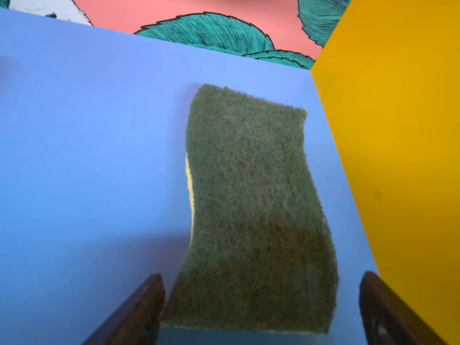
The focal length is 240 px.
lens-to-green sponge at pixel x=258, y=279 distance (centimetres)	9.5
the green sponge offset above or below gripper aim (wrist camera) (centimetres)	up 0.2
